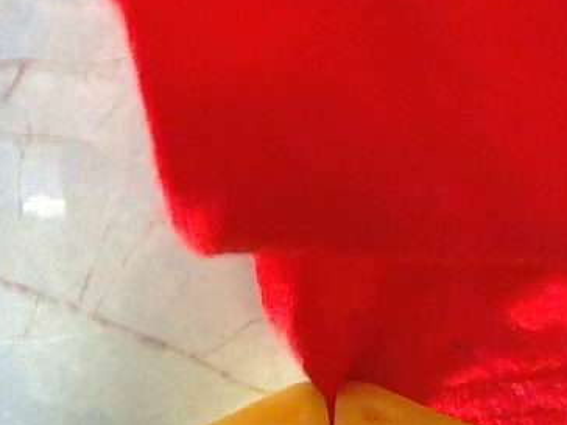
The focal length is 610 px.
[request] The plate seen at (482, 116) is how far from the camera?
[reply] This image doesn't seem to have a plate in it.
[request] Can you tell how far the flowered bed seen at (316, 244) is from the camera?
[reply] I can't see the flowered bed here.
[request] depth of the red cloth seen at (493, 44)
[reply] 7.3 cm
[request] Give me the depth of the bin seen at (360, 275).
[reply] No bin in view, so I can't say.
